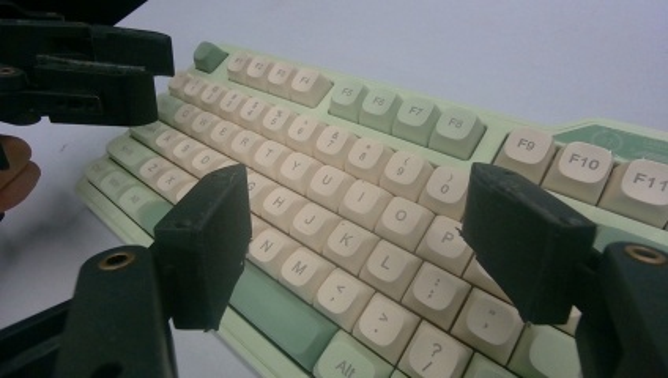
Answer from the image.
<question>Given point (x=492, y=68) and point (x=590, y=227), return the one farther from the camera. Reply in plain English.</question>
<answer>Point (x=492, y=68), I'd say.</answer>
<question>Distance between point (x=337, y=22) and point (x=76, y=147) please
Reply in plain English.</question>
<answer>It's about 23.3 cm.</answer>
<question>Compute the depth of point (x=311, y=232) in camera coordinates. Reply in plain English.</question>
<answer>The depth is 14.0 cm.</answer>
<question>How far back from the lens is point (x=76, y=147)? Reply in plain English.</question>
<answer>It's 27.2 cm away.</answer>
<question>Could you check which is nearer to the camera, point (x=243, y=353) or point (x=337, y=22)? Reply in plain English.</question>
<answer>Point (x=243, y=353) is in front.</answer>
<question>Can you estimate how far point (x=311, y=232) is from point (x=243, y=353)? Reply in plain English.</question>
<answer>5.2 cm or so.</answer>
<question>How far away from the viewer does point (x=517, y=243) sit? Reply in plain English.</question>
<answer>7.7 cm, roughly.</answer>
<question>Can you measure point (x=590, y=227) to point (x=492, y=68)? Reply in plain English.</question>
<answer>Around 16.9 cm, point to point.</answer>
